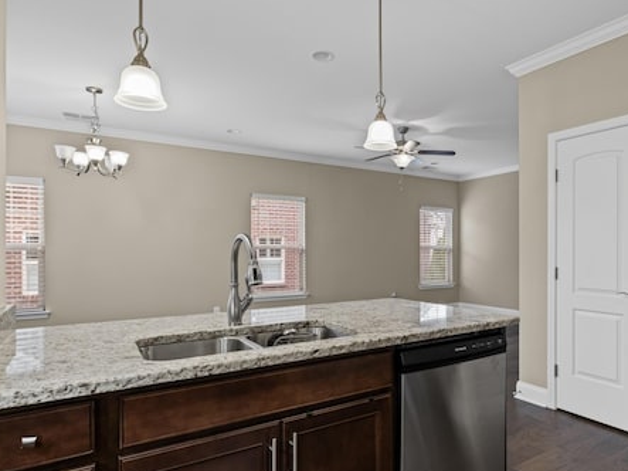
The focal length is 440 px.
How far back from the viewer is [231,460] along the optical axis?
142 centimetres

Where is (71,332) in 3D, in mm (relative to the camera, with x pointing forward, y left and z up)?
(1915, 972, -398)

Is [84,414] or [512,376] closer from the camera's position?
[84,414]

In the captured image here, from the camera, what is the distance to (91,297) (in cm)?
562

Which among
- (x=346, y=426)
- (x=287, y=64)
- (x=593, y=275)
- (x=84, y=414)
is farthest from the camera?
(x=287, y=64)

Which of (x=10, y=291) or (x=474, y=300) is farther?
(x=474, y=300)

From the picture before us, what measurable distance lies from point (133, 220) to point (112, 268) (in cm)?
64

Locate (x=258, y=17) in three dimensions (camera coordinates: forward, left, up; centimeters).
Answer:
(310, 35, 146)

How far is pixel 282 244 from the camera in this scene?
268 inches

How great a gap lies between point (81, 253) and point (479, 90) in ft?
15.8

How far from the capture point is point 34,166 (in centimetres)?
543

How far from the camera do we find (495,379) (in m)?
1.96

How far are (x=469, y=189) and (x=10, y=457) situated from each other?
8.24m

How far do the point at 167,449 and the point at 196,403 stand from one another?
0.47 feet

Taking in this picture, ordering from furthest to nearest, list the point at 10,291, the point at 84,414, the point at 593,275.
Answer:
1. the point at 10,291
2. the point at 593,275
3. the point at 84,414

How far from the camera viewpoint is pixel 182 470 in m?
1.35

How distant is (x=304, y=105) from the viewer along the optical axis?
478 cm

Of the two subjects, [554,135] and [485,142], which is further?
[485,142]

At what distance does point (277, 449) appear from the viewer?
1488 millimetres

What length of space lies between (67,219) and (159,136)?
1.48 m

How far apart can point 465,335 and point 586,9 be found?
2358 mm

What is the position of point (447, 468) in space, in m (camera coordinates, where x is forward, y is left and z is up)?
(1.82, -0.57, -1.00)

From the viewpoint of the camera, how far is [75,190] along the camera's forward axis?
5589 millimetres
